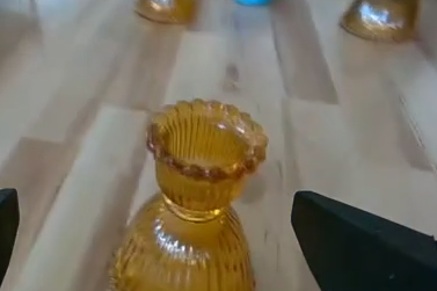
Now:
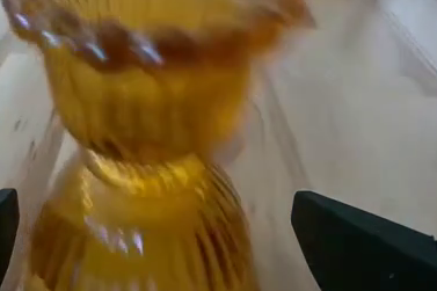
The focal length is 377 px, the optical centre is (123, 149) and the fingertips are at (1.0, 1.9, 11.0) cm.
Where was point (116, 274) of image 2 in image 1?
[170, 264]
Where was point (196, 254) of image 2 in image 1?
[215, 255]
